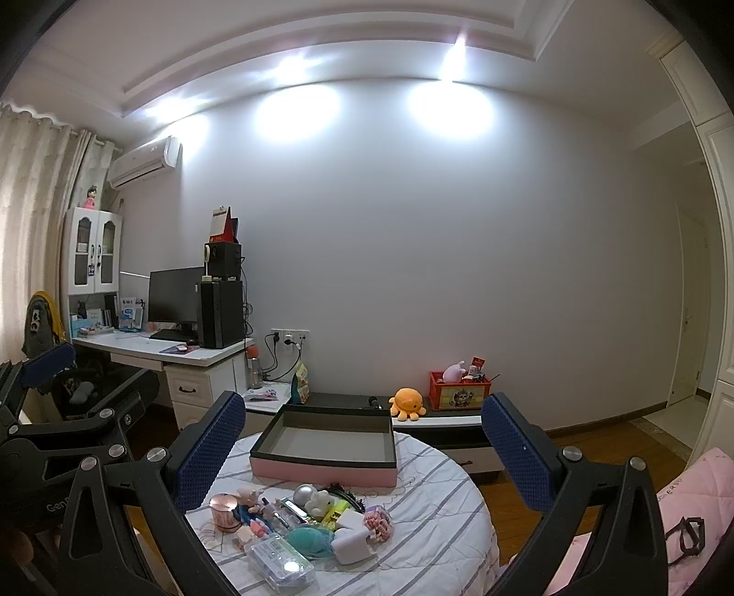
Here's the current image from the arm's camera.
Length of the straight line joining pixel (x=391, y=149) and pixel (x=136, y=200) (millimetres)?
approx. 2163 mm
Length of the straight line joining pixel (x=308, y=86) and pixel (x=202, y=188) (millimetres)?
approx. 1084 mm
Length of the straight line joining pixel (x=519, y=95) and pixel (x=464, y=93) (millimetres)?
approx. 485 mm
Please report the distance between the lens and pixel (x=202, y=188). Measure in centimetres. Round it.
approx. 167 cm
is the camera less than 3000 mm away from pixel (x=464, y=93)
yes
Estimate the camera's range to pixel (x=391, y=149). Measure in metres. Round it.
approx. 1.55 m
